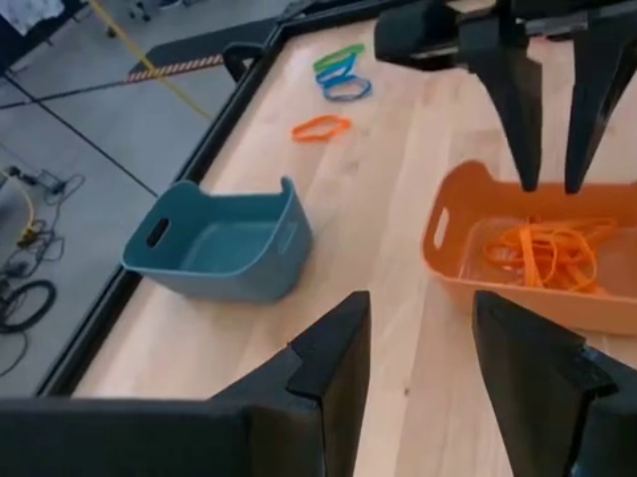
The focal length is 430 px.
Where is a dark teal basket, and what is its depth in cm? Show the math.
Location: (218, 245)
Opposite edges: (130, 239), (311, 239)
Apparent size = 311 − 130 = 181 px
True size ≈ 16.2 cm
Depth = focal length × true size ÷ apparent size = 430 × 16.2 ÷ 181 = 38.5 cm
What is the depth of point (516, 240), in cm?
31.0
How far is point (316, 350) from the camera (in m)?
0.073
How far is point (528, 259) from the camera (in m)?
0.290
